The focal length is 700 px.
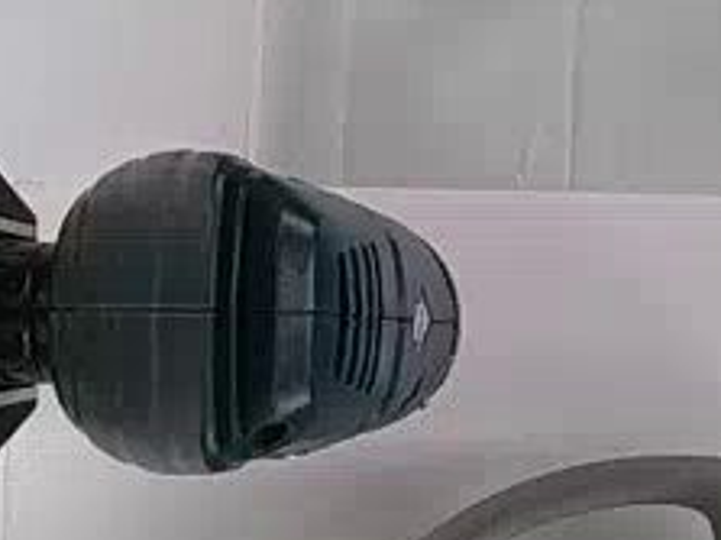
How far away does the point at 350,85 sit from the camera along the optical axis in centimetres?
91.0

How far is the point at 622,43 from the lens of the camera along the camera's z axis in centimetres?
90.6

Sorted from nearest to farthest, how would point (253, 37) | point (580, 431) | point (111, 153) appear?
point (580, 431), point (111, 153), point (253, 37)

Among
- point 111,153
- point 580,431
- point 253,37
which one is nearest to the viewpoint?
point 580,431

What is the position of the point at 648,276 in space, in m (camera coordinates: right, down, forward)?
(0.124, 0.003, 0.311)

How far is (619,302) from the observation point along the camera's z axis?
311 mm

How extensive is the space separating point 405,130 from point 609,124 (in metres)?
0.253

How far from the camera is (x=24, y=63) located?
13.42 inches

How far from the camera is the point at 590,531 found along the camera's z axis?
30.7 centimetres

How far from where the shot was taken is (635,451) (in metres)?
0.308

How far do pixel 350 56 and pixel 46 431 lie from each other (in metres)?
0.700

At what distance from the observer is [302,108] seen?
90.1 cm

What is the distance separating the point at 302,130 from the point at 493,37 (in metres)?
0.268

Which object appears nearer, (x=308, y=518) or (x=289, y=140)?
(x=308, y=518)

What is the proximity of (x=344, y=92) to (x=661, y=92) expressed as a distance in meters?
0.394

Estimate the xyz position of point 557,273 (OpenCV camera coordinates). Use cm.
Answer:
(8.6, 0.2, 31.3)

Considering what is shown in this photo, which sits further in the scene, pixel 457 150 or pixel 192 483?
pixel 457 150

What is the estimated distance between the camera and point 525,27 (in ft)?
2.983

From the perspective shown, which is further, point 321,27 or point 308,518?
point 321,27

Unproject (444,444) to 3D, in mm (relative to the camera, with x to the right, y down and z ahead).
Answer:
(37, 78, 311)

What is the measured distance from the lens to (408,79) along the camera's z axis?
0.909 m

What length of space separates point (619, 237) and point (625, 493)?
0.119 meters

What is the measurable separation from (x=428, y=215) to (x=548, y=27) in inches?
27.01
